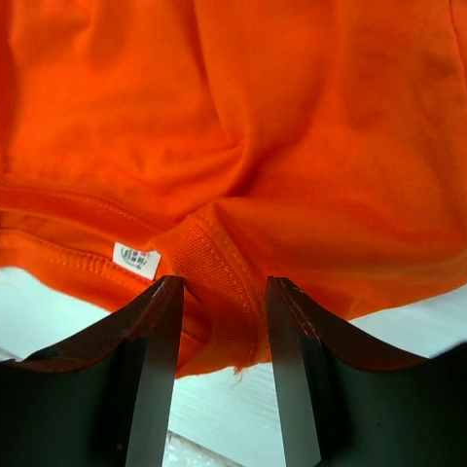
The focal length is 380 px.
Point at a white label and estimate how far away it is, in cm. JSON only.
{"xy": [138, 260], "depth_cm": 20.7}
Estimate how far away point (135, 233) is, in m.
0.192
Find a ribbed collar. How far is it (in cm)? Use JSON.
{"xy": [217, 258], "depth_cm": 14.8}
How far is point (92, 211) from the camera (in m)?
0.199
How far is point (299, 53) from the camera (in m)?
0.144
